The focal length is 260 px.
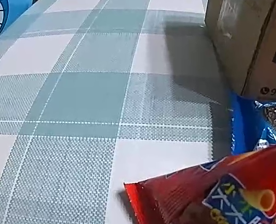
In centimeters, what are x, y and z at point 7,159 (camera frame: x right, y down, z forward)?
(-11.7, 3.6, 20.4)

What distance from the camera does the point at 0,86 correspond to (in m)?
0.282

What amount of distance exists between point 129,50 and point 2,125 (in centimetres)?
17.3

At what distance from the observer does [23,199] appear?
0.177 m

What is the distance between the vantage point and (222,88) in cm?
26.0

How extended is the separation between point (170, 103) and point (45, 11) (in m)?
0.350

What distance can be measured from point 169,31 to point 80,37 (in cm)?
12.5

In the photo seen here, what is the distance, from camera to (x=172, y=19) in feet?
1.286

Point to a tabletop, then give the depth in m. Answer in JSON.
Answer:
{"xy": [37, 111], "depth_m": 0.246}

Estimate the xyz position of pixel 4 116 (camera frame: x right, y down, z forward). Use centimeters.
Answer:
(-14.0, -0.1, 24.4)

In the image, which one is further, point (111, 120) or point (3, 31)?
point (3, 31)

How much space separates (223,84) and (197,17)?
18.4cm

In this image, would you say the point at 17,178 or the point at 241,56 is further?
the point at 241,56

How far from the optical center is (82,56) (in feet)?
1.028

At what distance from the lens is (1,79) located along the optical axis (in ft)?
0.959

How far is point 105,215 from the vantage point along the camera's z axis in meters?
0.166

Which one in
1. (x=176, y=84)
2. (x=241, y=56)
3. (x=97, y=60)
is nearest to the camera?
(x=241, y=56)

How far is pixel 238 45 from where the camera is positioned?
0.228m
